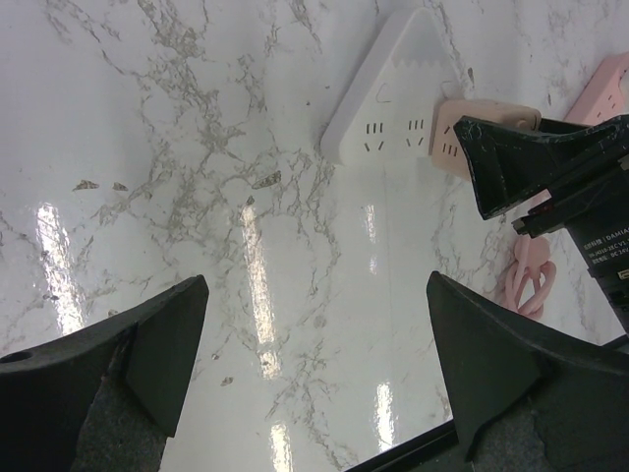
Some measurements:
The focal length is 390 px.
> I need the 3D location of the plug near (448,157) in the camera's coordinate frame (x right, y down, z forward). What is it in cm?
(10.4, -6.4, 31.2)
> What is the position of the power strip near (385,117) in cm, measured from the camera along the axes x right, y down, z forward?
(5.2, -9.5, 30.5)
